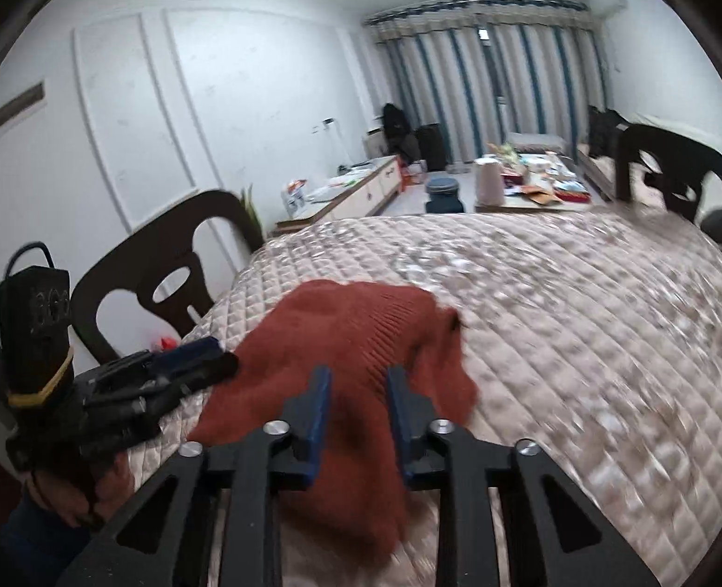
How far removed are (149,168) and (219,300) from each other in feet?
4.016

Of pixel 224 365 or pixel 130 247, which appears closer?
pixel 224 365

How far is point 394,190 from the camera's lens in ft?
9.409

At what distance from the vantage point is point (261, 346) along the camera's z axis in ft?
0.698

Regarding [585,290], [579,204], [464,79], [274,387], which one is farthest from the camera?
[464,79]

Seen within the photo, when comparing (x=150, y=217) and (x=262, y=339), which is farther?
(x=150, y=217)

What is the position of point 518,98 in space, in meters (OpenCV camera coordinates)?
(2.106, -2.608, 2.730)

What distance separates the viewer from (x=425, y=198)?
8.920ft

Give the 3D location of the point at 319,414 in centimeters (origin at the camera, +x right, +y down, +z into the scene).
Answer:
(-1.4, 4.0, 8.7)

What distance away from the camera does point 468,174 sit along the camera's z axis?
10.737 ft

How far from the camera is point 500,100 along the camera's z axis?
2.867 meters

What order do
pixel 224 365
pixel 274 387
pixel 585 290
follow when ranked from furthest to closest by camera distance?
pixel 585 290
pixel 274 387
pixel 224 365

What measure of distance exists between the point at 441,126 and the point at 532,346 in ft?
13.793

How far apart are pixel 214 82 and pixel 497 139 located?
11.607ft

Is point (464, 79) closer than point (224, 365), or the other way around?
point (224, 365)

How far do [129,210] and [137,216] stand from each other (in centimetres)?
6.3

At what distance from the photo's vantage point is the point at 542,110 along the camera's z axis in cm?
264.9

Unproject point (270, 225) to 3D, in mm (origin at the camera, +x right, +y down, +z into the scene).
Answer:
(-623, -471, 1879)

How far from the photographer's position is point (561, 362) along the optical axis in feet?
0.635

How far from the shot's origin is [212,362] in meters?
0.143

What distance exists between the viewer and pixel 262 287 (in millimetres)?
442

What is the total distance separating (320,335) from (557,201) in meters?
1.366

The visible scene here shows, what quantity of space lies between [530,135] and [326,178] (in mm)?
2839
